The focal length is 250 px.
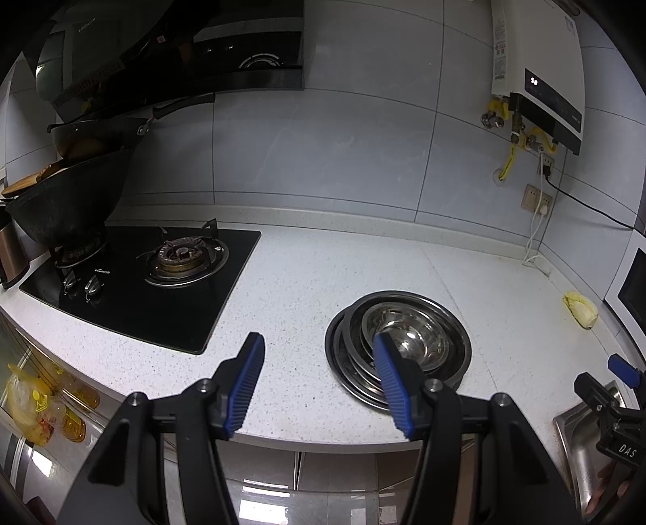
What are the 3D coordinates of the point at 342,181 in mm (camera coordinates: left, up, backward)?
(-58, 235, -611)

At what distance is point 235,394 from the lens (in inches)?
2.91

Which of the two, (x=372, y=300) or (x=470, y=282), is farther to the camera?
(x=470, y=282)

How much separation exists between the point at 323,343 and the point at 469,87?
0.715 metres

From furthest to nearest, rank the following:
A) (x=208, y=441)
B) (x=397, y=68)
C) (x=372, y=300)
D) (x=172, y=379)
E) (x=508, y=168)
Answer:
(x=508, y=168), (x=397, y=68), (x=372, y=300), (x=172, y=379), (x=208, y=441)

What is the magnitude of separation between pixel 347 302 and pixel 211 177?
1.652ft

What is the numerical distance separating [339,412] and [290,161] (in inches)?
22.20

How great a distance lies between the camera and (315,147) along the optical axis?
56.5 centimetres

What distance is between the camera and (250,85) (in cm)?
42.7

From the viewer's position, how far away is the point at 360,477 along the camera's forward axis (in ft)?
2.355

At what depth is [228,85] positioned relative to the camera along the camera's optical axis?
16.32 inches

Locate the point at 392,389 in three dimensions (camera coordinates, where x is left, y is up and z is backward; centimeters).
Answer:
(-2.8, -4.6, -8.6)

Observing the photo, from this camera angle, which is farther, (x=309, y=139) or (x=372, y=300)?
(x=309, y=139)

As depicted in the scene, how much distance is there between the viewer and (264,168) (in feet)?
1.958

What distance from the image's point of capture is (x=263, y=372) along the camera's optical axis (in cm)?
28.9

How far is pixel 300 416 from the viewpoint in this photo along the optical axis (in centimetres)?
24.3

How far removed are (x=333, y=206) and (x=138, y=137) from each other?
21.53 inches
